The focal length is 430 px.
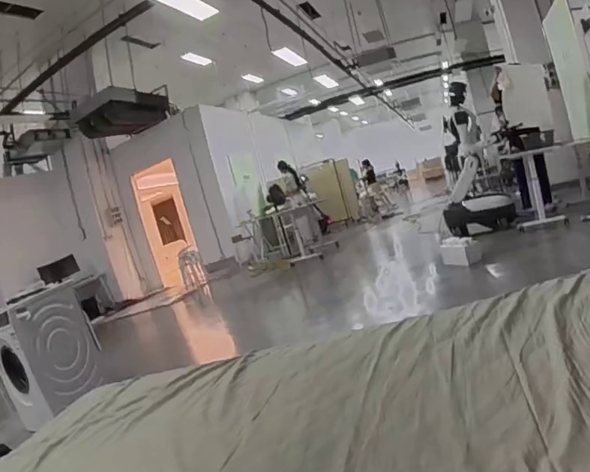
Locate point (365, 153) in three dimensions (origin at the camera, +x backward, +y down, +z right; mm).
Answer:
(-7511, -1490, 1209)

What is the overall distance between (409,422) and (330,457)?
0.412 ft

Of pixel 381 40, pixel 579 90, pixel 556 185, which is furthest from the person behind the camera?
pixel 381 40

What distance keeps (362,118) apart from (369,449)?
7.46 m

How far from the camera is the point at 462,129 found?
149.26 inches

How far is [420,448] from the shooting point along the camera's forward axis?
1.587ft

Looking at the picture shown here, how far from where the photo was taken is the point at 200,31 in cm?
723.9

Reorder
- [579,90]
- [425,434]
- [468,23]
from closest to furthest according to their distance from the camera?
[425,434] < [579,90] < [468,23]

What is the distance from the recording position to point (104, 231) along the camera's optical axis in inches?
300.36

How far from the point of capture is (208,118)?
750.3 cm

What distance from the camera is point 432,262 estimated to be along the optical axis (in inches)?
137.37

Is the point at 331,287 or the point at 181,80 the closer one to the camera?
the point at 331,287

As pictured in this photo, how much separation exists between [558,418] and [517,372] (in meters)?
0.14

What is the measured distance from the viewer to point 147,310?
6404 millimetres

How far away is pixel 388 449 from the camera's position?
50.9 cm

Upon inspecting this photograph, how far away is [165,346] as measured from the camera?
4031 millimetres

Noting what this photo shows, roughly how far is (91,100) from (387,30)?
5368 millimetres

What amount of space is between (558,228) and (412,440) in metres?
3.40

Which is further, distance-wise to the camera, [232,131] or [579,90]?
[232,131]

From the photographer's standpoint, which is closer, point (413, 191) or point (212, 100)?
point (413, 191)

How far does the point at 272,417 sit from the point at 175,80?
8.20m

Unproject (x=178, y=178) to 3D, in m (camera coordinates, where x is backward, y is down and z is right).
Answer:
(-7.645, -1.033, -2.139)

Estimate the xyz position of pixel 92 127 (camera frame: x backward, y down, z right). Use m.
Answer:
(-6.880, -1.851, -3.560)
